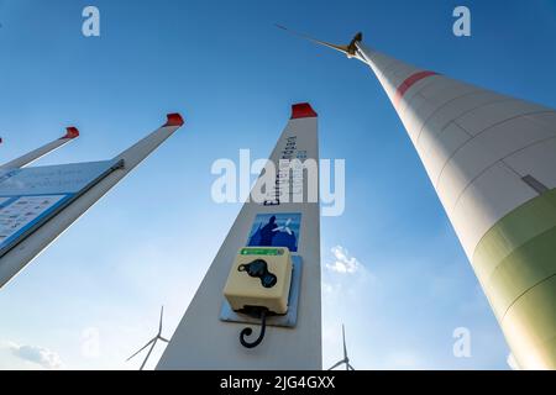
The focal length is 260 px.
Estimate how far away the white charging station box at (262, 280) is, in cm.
96.7
